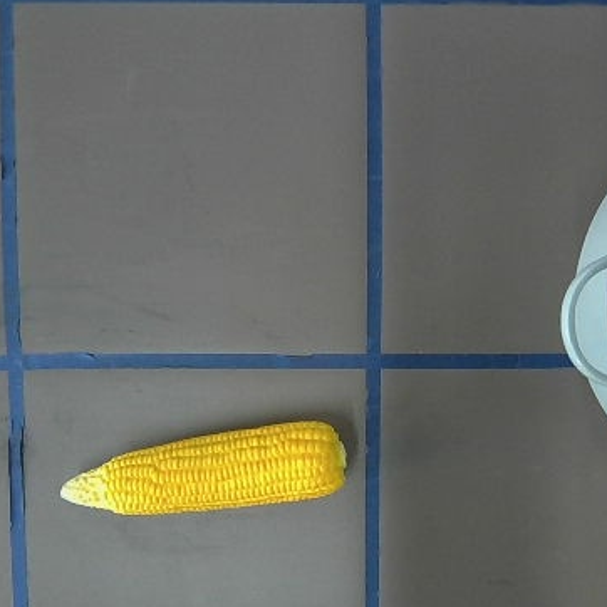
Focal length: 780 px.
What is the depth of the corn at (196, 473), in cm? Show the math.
True span ~ 18.6 cm
Opposite edges: (60, 490), (345, 455)
Apparent span = sqrt((345 - 60)**2 + (490 - 455)**2) = 287 px
Distance from the camera = focal length * true span / apparent span = 780 * 18.6 / 287 = 50.6 cm
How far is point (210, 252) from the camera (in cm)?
51.3
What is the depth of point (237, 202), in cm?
51.0
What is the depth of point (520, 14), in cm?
50.3
